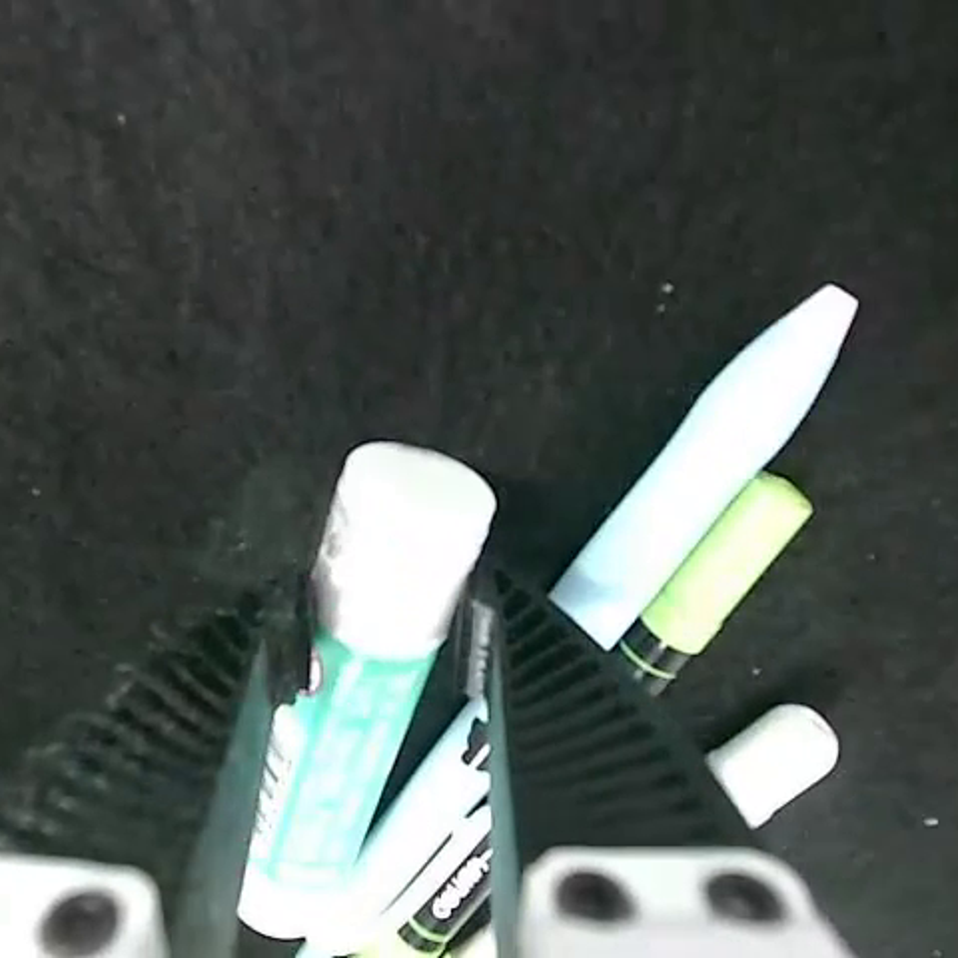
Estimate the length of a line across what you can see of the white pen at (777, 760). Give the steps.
Actual span: about 1.3 cm
Edge pixels: (751, 722), (802, 794)
Apparent span = sqrt((802 - 751)^2 + (794 - 722)^2) = 88 px
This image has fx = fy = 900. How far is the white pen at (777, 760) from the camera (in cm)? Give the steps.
Distance from the camera = focal length * actual span / apparent span = 900 * 1.3 / 88 = 13.3 cm
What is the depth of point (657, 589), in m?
0.127
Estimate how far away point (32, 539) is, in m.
0.136
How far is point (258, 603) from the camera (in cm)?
12.1
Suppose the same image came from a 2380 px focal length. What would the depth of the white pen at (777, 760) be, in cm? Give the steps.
Distance from the camera = focal length * actual span / apparent span = 2380 * 1.3 / 88 = 35.2 cm
